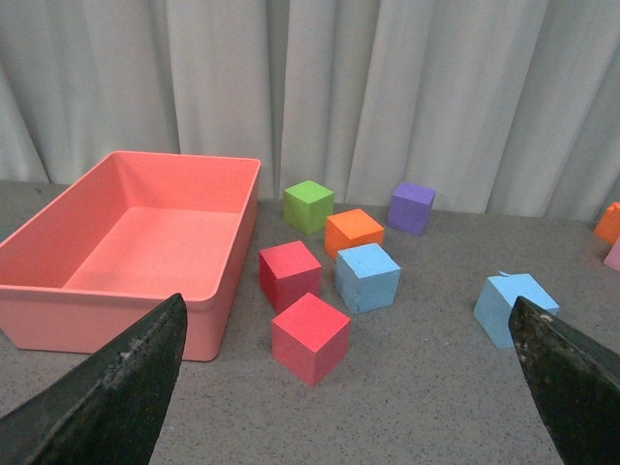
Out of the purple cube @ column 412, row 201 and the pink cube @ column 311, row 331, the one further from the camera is the purple cube.
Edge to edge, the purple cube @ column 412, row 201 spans 6 cm.
